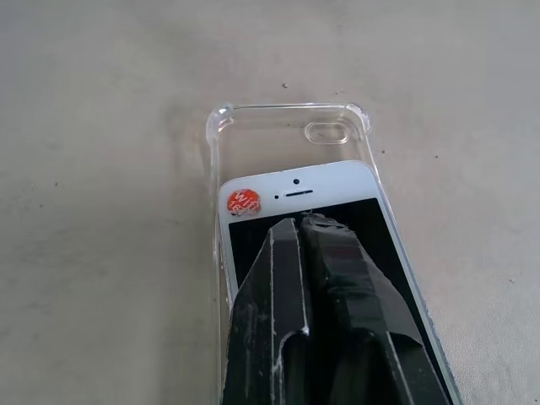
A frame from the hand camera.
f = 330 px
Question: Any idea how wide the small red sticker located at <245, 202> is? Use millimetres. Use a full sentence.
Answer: The small red sticker located at <245, 202> is approximately 11 mm in width.

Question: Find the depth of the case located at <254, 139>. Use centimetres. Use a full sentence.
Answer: The case located at <254, 139> lies at roughly 12.5 cm from the camera.

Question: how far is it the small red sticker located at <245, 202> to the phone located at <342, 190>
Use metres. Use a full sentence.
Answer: Measured in 3D, the distance from the small red sticker located at <245, 202> to the phone located at <342, 190> is 0.033 m.

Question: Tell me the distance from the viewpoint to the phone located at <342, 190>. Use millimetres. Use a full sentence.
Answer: Measured from the camera, the phone located at <342, 190> is 114 mm away.

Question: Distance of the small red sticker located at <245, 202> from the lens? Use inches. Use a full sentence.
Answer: The small red sticker located at <245, 202> lies at roughly 4.4 in from the camera.

